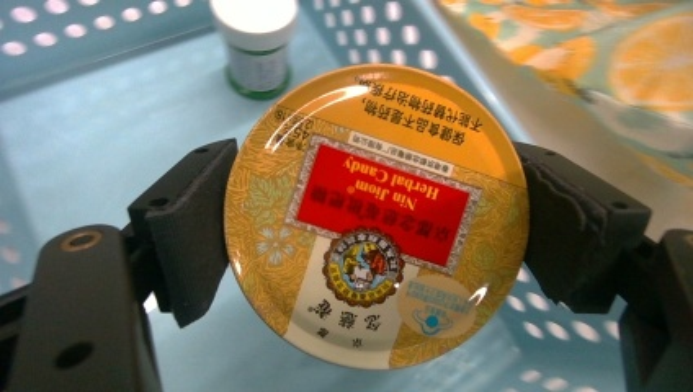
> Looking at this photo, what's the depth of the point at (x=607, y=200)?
That's 0.067 metres.
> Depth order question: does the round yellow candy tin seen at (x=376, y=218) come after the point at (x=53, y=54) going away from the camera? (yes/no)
No
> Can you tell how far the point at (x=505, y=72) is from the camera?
Around 0.235 metres.
